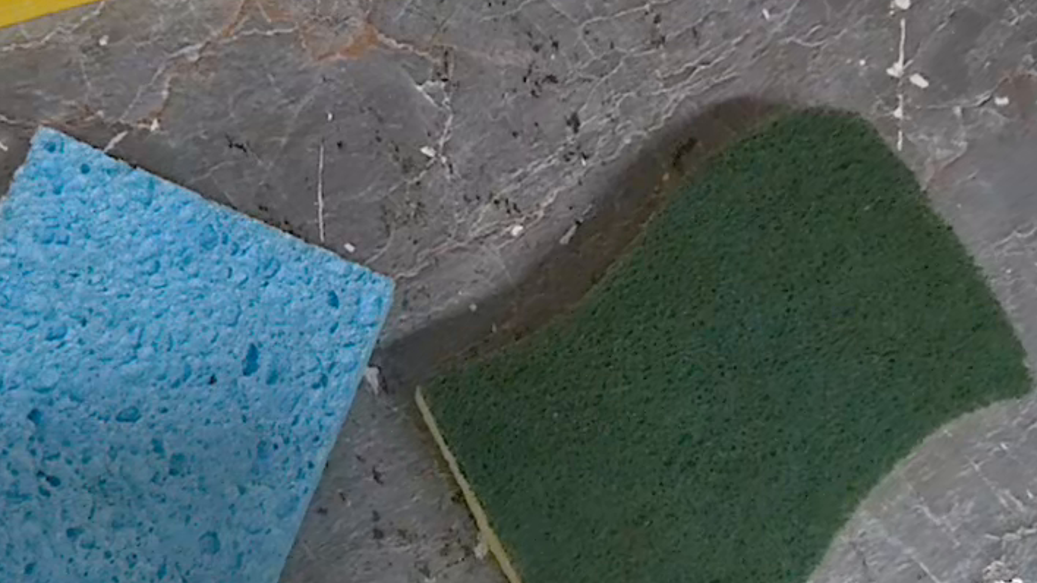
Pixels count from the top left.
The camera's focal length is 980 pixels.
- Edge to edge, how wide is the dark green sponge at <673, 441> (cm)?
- 6cm
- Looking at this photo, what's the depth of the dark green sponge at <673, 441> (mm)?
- 185mm
